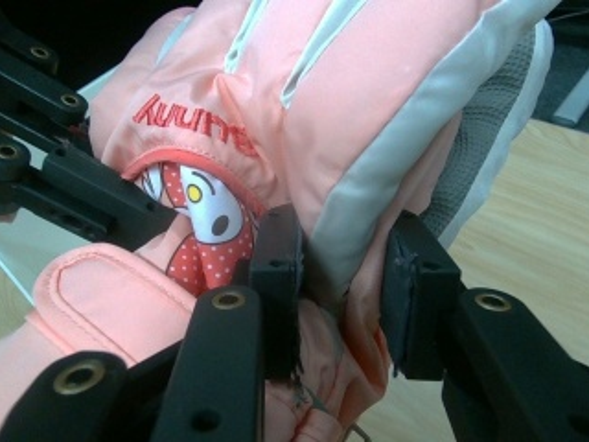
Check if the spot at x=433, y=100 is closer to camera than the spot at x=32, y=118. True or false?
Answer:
True
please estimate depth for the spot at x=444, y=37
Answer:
I'd say 7 centimeters.
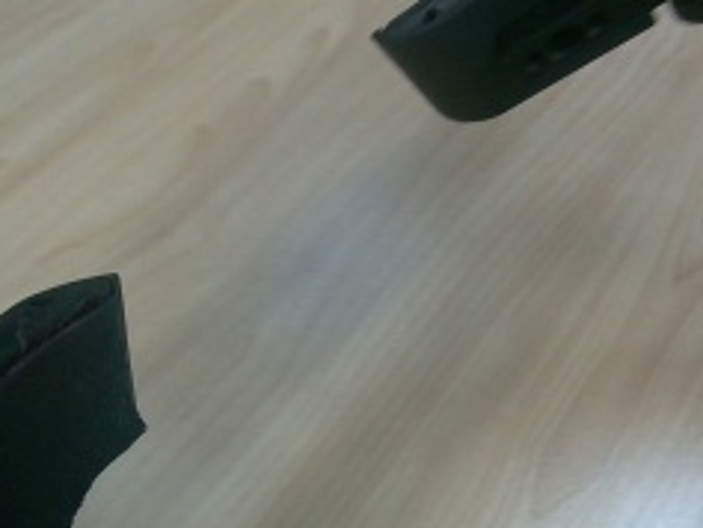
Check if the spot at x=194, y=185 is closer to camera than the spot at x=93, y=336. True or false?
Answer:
False
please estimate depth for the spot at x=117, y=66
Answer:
I'd say 34 centimeters.
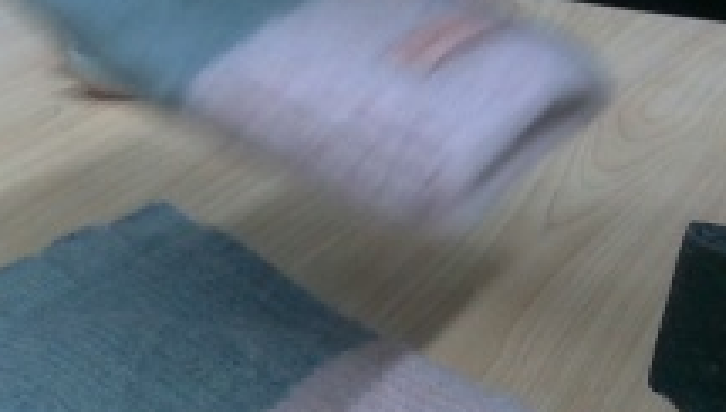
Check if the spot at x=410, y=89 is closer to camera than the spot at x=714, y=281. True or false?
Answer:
False
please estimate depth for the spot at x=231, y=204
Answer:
I'd say 26 centimeters.
